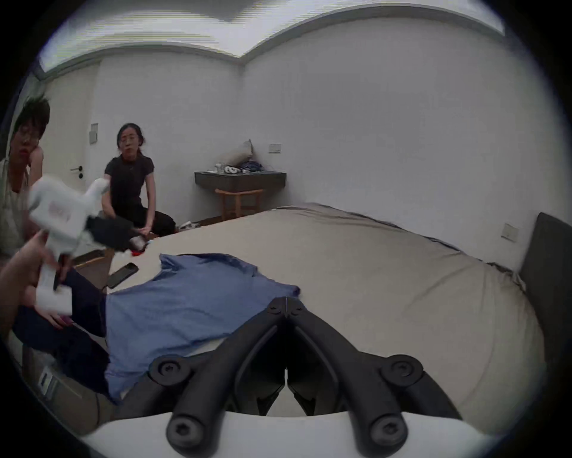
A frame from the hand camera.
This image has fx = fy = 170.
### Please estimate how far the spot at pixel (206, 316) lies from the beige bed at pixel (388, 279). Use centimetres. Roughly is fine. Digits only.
59

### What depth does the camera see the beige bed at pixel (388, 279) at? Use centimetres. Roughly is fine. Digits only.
52

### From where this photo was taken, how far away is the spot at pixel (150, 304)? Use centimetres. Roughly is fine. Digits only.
33

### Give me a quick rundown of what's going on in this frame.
A blue garment is laid out on a large bed with a beige cover, with black gripper jaws in the foreground. Two people are on the left side, and a hand there is holding a white and black handheld device. Behind them are plain white walls, and a desk with some items on it stands in the corner.

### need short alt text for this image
Wrist-camera view of a bedroom with a blue garment on a beige bed and two people at the left.

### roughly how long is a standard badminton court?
About 13.4 meters

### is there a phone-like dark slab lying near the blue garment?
Yes, a dark phone-like object is lying next to it.

